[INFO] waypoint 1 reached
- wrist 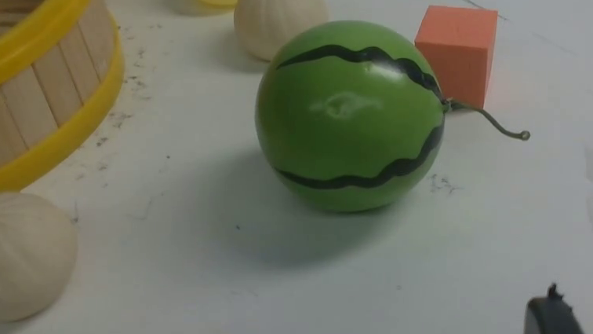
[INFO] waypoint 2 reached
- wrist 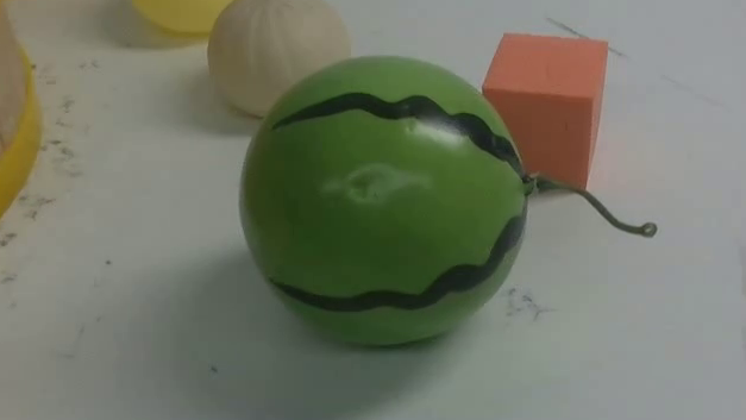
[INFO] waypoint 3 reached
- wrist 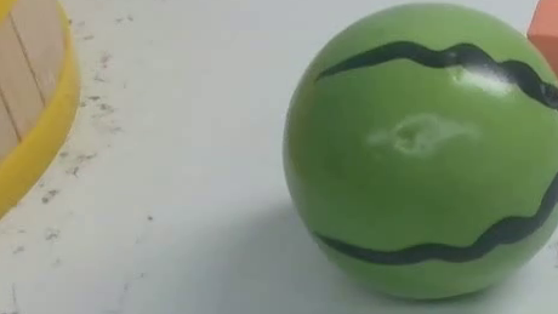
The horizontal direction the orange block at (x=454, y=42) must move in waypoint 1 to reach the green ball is left.
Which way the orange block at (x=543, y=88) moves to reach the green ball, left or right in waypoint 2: left.
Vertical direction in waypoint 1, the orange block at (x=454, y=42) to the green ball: down.
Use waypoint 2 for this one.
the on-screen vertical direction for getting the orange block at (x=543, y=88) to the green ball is down
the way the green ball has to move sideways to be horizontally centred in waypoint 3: left.
